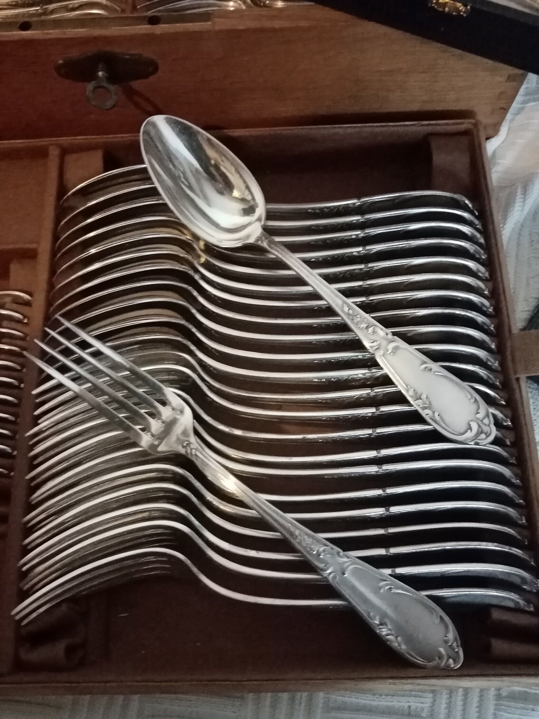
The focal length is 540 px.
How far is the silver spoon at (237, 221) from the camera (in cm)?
24.8
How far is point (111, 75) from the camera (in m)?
0.24
